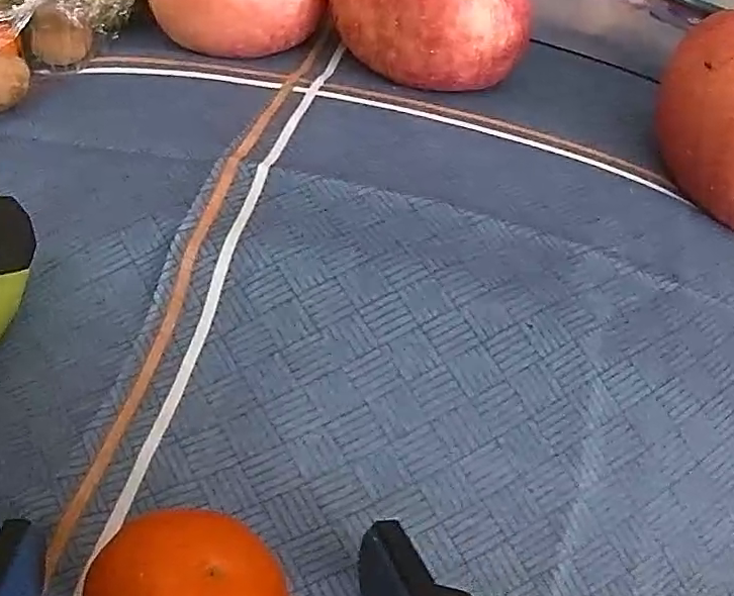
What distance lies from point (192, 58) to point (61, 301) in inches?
4.86

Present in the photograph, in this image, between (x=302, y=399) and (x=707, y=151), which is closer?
(x=302, y=399)

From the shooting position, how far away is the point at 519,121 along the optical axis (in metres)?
0.219

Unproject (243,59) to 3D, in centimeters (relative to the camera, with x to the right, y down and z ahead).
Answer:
(-4.4, -9.6, 23.0)

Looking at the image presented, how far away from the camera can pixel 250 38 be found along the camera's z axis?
0.220 meters

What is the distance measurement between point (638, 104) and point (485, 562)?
20.6 cm

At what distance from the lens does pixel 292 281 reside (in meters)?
0.163

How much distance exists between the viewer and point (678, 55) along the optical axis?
0.191 m

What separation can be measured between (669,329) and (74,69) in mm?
236

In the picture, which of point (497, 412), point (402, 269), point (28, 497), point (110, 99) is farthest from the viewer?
point (110, 99)

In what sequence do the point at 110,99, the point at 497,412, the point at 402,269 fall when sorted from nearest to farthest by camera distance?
the point at 497,412, the point at 402,269, the point at 110,99

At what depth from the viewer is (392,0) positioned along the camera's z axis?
19.8 centimetres

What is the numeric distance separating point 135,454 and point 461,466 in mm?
75

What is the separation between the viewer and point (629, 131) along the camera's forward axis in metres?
0.227

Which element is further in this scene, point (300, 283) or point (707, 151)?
point (707, 151)

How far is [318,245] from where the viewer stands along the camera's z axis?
0.170m

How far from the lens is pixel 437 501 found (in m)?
0.132

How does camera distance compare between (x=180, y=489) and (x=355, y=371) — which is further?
(x=355, y=371)

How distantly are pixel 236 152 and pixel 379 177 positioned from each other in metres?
0.046

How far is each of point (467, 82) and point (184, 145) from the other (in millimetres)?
104

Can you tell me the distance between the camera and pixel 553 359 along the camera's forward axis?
156 mm

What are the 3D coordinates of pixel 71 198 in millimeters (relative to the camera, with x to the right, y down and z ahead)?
(-90, -33, 176)

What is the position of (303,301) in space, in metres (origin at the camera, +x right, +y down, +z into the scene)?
(-0.016, 0.001, 0.159)
